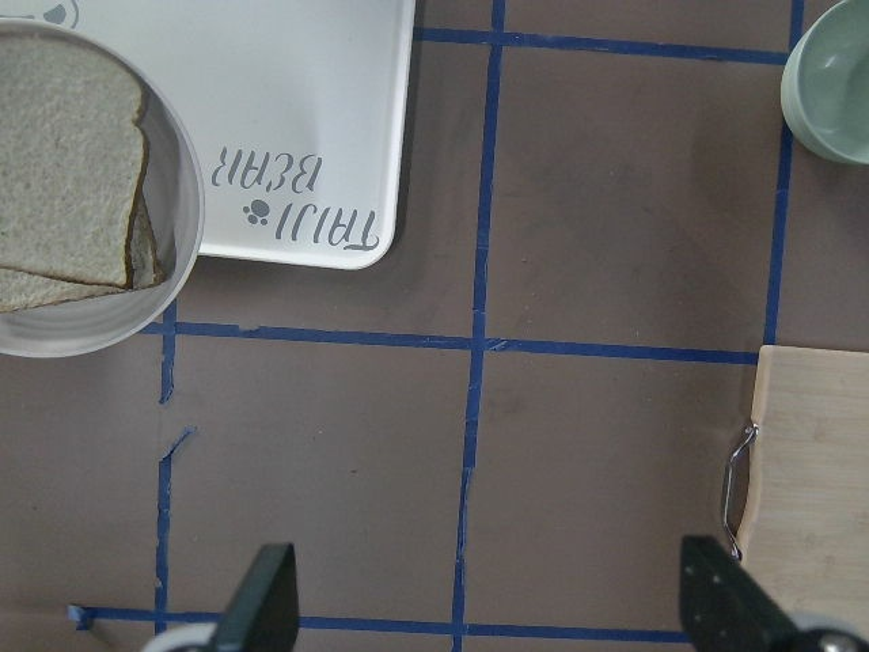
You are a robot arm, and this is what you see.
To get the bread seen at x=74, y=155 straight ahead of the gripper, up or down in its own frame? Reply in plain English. Go up.
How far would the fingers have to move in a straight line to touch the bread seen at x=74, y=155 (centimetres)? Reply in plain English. That's about 30.9cm.
